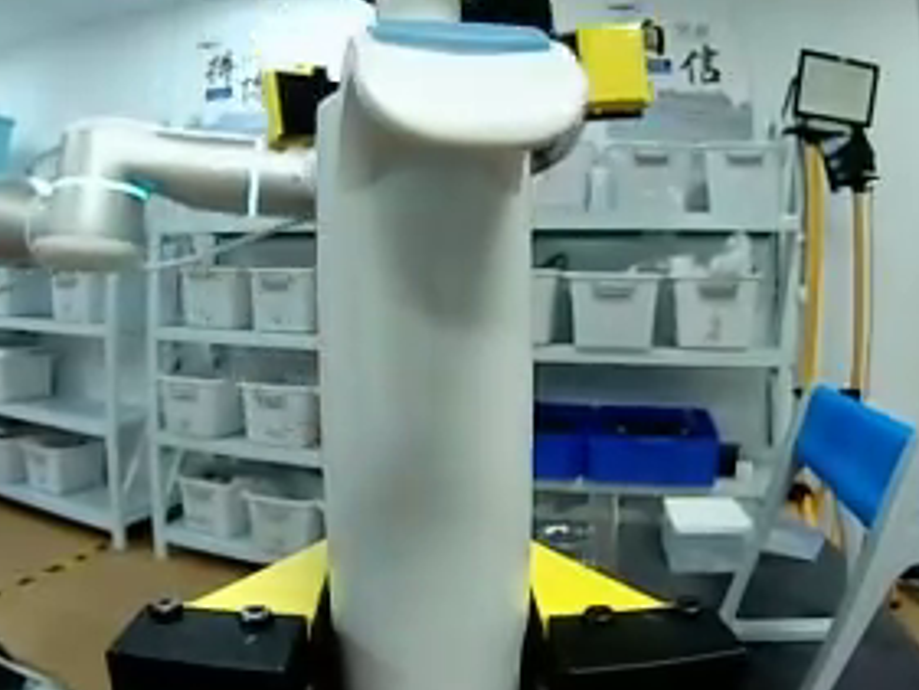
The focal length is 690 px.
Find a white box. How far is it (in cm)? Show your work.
Pixel: (609, 302)
Endpoints: (573, 310), (655, 310)
Size in pixels = 655 - 573 = 82 px
True size ≈ 25.1 cm
Depth = focal length * true size / size in pixels = 690 * 25.1 / 82 = 211.2 cm
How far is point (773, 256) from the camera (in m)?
2.356
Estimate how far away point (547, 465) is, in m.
2.095
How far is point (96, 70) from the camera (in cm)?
336.1
